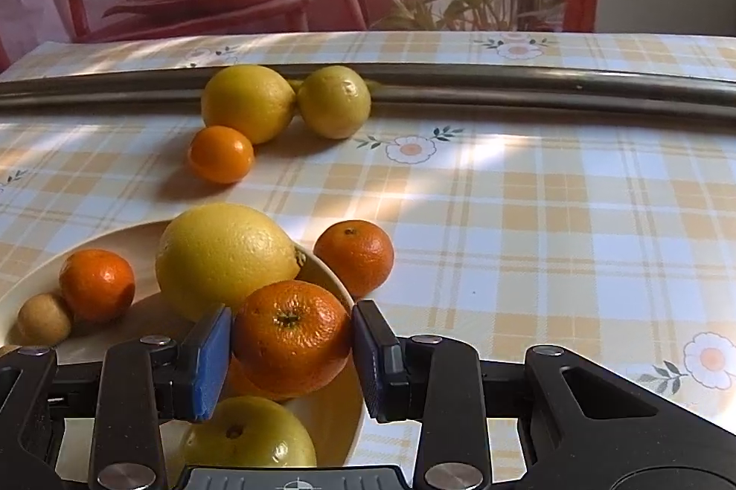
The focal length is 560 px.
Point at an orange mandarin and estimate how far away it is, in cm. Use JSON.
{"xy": [292, 336], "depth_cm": 13.1}
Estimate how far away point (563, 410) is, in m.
0.067
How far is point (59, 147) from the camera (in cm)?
43.2
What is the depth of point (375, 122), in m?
0.376
